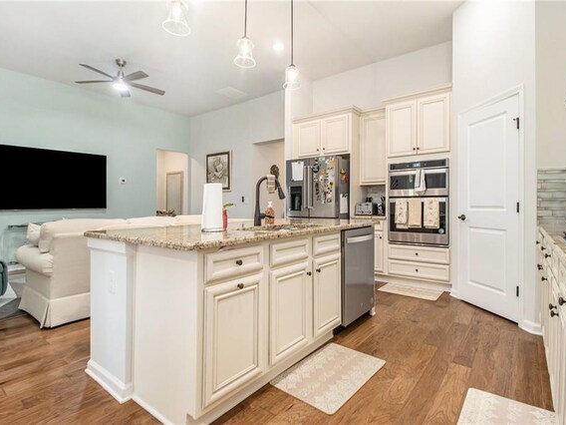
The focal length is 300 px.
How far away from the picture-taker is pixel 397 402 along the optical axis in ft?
5.25

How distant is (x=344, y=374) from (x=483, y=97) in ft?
9.62

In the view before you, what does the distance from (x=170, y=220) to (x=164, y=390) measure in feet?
6.96

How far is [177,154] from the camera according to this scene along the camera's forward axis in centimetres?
813

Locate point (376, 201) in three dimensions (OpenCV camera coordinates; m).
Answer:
(1.47, -0.18, 4.66)

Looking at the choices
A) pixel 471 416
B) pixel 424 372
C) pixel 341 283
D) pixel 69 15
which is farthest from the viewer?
pixel 69 15

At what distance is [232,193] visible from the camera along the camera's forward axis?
6.49 m

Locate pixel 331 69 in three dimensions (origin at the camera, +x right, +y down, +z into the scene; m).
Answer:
(0.79, -2.33, 4.85)

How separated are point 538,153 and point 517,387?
1918 mm

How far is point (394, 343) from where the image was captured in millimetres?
2274

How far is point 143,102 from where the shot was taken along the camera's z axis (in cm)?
631

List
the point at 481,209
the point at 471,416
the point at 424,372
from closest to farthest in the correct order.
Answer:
the point at 471,416 → the point at 424,372 → the point at 481,209

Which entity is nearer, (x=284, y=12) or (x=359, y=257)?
(x=359, y=257)

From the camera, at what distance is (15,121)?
4.94m

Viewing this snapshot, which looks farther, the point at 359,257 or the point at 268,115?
the point at 268,115

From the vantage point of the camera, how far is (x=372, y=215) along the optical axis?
4344 millimetres

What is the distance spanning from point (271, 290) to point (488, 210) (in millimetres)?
2406

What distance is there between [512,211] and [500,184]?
0.92 feet

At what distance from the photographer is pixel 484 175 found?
289 centimetres

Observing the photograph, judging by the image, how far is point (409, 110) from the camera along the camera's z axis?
12.5 ft

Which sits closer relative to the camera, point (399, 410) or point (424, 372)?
point (399, 410)

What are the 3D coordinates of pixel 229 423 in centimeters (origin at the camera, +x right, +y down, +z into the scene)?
(-26, 104, 148)

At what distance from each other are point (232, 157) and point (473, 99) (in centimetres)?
463
